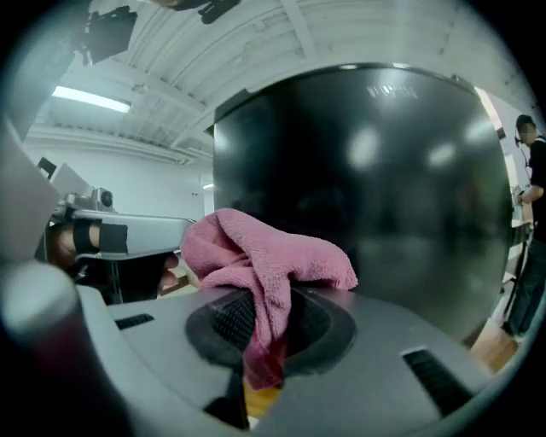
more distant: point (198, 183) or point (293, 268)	point (198, 183)
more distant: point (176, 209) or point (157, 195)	point (176, 209)
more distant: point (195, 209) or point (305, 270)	point (195, 209)
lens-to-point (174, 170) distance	265 cm
